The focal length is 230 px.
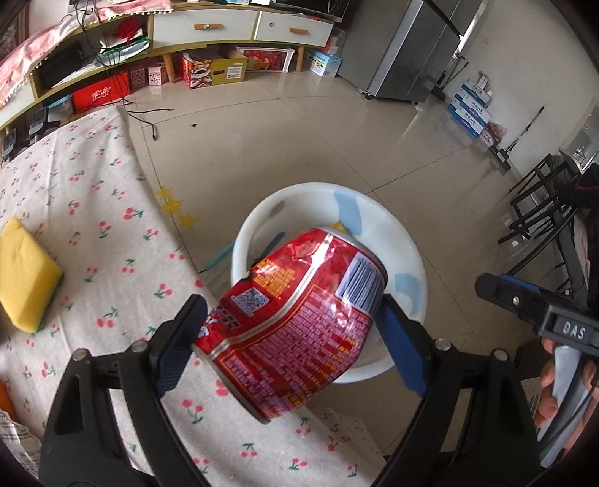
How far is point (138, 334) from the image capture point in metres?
0.117

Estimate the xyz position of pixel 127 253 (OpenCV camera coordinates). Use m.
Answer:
(-0.127, 0.009, 0.140)

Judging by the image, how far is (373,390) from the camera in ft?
1.444

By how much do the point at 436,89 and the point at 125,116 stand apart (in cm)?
342.2

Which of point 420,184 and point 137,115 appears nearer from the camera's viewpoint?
point 137,115

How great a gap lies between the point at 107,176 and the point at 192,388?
0.201 meters

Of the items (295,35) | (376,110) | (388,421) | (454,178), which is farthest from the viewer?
(376,110)

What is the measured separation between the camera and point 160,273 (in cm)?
14.3

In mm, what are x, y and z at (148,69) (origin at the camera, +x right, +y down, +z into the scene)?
(-674, -784, 666)

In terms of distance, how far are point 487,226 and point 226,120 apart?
1349 millimetres

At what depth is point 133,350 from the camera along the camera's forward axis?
6.1cm

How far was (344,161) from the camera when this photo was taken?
78.6 cm

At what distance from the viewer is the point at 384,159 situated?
0.880 metres

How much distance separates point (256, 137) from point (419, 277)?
2.253 feet

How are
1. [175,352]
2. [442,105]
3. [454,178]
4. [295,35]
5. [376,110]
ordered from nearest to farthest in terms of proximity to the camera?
[175,352], [295,35], [454,178], [376,110], [442,105]

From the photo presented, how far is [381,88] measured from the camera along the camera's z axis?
111.8 centimetres

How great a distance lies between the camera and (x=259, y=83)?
944mm

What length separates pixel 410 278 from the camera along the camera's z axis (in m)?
0.226

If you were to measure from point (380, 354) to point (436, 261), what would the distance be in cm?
64.6

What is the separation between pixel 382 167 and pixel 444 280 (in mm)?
487

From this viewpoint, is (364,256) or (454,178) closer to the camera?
(364,256)

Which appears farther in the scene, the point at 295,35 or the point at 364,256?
the point at 295,35

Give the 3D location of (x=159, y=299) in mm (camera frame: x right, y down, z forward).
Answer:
(-94, 39, 134)
